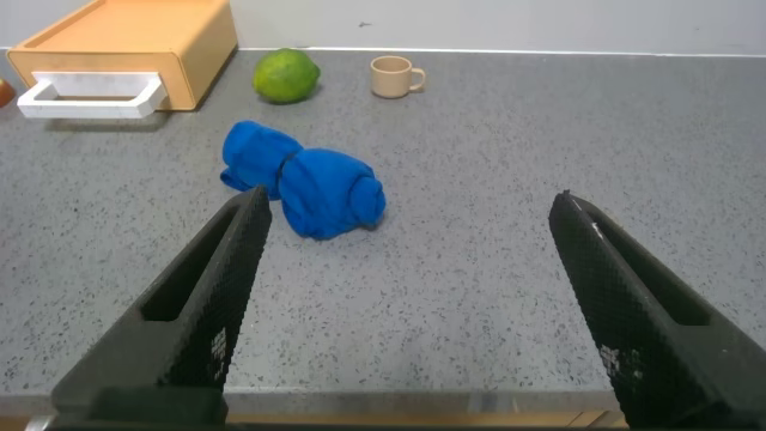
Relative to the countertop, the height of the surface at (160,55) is 8 cm.
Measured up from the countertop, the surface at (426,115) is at 0 cm.
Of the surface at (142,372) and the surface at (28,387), the surface at (28,387) is lower.
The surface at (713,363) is 19 cm above the countertop.
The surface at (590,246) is 18 cm above the countertop.
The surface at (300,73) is 4 cm above the countertop.
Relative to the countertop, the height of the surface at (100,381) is 20 cm.
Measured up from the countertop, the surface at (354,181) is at 5 cm.
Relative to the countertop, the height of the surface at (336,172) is 5 cm.
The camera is 26 cm above the countertop.
